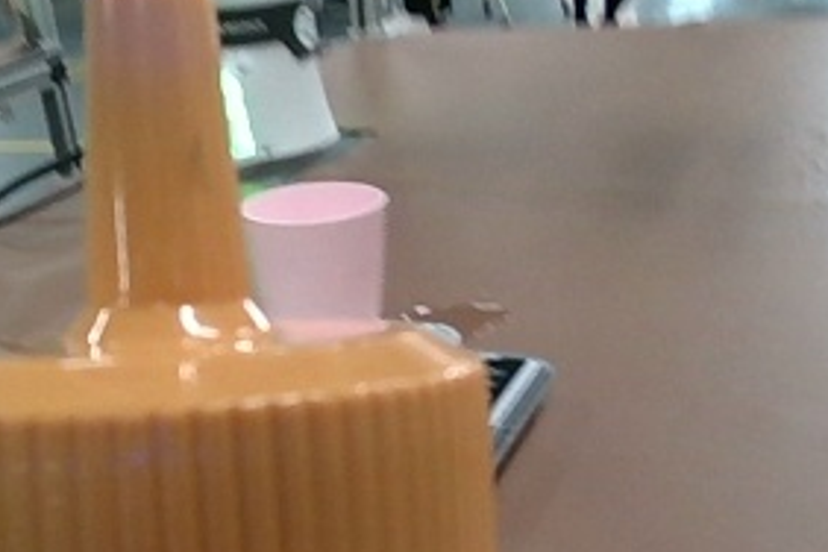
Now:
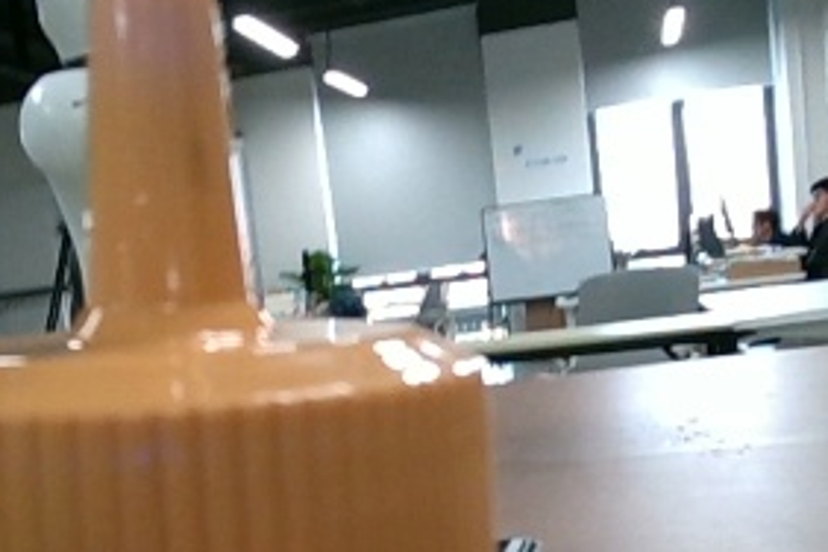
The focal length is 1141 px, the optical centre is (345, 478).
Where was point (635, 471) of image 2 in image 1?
[722, 229]
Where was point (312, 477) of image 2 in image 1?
moved
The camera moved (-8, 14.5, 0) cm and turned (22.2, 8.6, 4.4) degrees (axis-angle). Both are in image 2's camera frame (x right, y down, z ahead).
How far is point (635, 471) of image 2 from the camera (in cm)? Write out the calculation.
In image 1: (722, 229)
Lens distortion: small
With the camera's turn undone = (722, 229) rotated by (-22.2, -8.6, -4.4) degrees = (532, 658)
Shift in y = 658 - 471 = 187 px
Pixels from centre = 658 - 478 = 180 px
Depth = (focal length * move down - pixels from centre * move ahead) / shift = (1141 * 14.5 - 180 * 0) / 187 = (16544.5 - 0) / 187 = 16544.5 / 187 = 88.5 cm
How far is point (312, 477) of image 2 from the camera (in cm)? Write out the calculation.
In image 1: it moved, so can't triangulate
Depth ~ 7.1 cm
